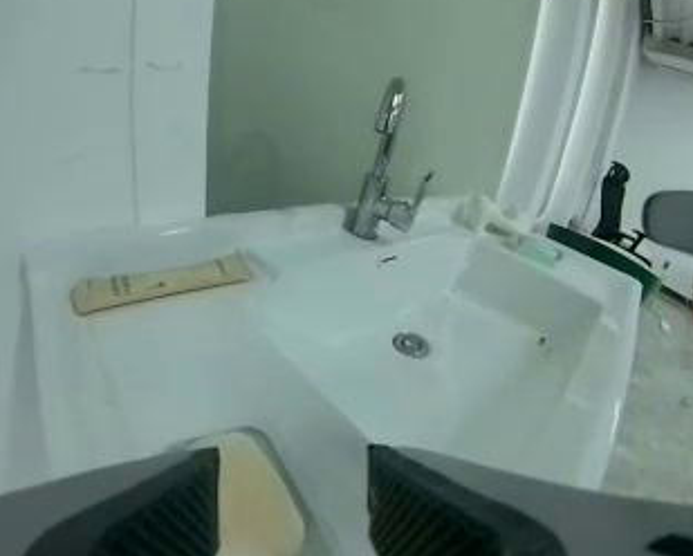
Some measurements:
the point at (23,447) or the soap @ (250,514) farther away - the point at (23,447)
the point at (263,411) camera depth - 9.8 inches
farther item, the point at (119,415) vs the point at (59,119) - the point at (59,119)
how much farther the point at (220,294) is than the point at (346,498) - 6.9 inches
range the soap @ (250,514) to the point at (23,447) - 18.5 inches
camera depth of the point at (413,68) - 33.7 inches
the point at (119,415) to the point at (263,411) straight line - 4.4 inches
